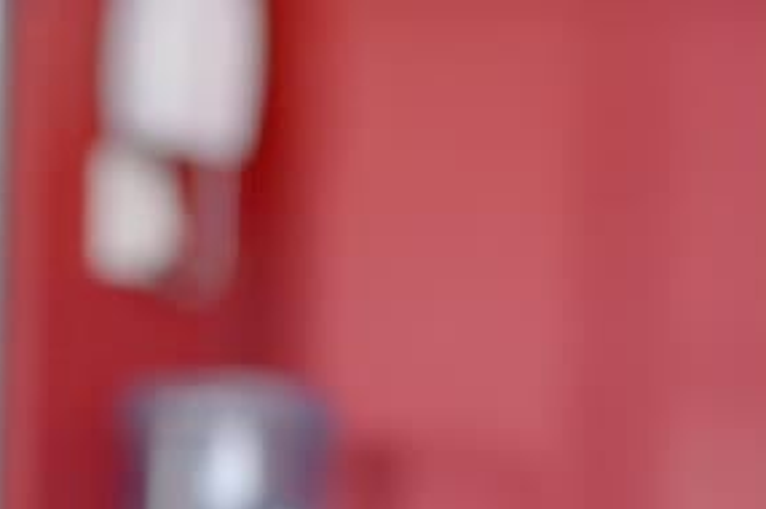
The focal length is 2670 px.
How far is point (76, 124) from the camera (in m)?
3.296
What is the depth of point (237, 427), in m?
3.534
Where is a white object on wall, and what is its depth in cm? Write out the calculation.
Pixel: (132, 215)
Edge pixels: (124, 146), (140, 285)
Size in the image = sqrt((140 - 124)^2 + (285 - 146)^2) = 140 px
Real size ≈ 17.5 cm
Depth = focal length * real size / size in the image = 2670 * 17.5 / 140 = 333.8 cm
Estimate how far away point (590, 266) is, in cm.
348.8
